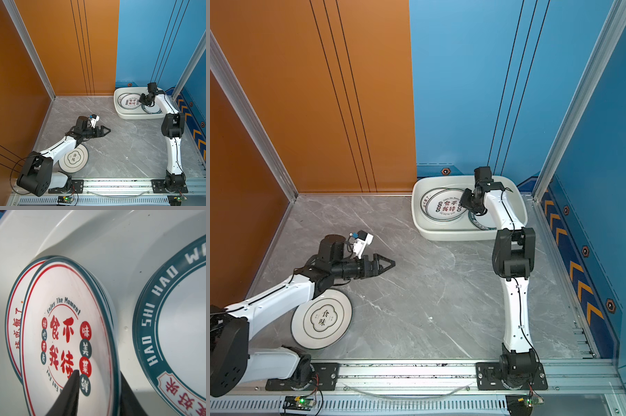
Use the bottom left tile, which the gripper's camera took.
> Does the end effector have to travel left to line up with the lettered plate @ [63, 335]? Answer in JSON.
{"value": true}
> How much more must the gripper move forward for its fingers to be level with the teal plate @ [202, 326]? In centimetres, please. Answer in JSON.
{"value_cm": 3.7}
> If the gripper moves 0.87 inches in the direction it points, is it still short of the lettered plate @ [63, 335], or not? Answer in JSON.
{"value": true}
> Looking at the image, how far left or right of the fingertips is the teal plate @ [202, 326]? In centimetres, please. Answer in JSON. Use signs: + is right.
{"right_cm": 11.2}
